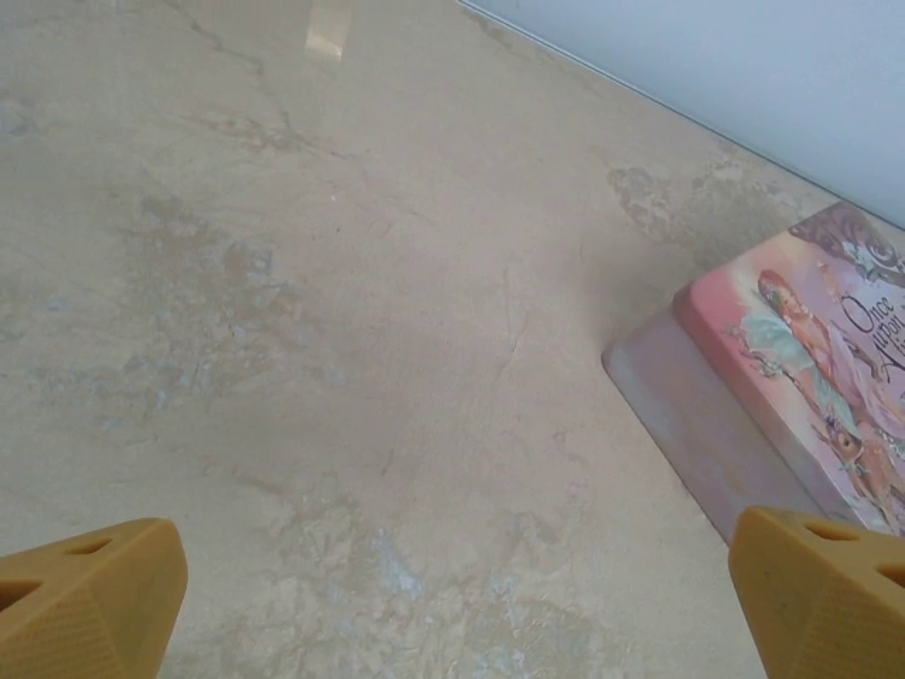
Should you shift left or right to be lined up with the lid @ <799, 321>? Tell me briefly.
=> Right.
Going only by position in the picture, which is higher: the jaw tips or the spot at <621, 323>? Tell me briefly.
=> In the picture, the spot at <621, 323> appears higher than the jaw tips.
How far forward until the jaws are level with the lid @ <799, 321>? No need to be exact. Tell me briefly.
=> 22 centimeters from the fingertips.
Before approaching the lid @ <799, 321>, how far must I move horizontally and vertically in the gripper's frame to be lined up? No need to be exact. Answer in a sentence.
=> Go 20 centimeters to the right and 6 centimeters down.
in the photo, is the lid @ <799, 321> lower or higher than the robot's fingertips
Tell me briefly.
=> In the photo, the lid @ <799, 321> appears higher than the robot's fingertips.
